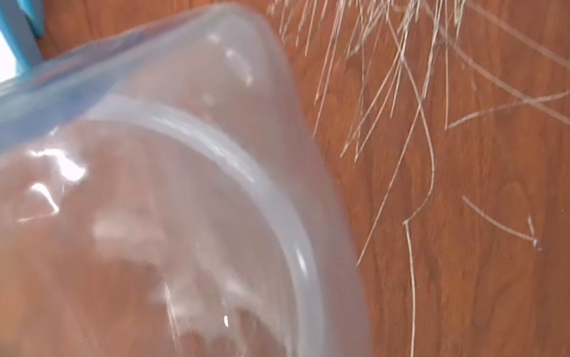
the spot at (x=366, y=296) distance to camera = 0.246 meters
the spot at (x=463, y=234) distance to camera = 0.270 meters
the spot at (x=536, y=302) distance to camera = 0.271 meters
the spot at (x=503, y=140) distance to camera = 0.291 meters
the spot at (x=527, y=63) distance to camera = 0.308 meters
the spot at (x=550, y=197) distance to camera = 0.289 meters
